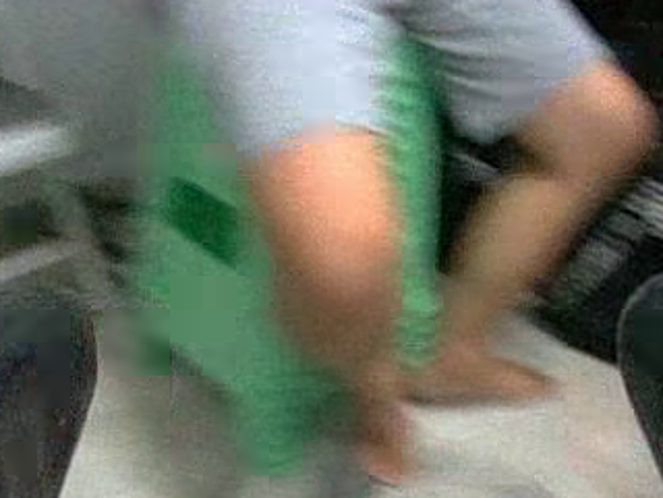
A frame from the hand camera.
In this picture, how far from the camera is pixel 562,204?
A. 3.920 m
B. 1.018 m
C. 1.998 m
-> B. 1.018 m
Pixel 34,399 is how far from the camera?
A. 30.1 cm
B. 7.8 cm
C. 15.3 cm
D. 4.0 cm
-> B. 7.8 cm
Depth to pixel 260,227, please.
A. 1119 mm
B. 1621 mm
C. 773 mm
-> C. 773 mm
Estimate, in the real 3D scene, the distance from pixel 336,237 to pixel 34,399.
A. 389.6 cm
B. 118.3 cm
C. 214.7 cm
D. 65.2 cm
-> D. 65.2 cm
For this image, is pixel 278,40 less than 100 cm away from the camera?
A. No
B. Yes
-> B. Yes
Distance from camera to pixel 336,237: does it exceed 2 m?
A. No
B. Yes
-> A. No
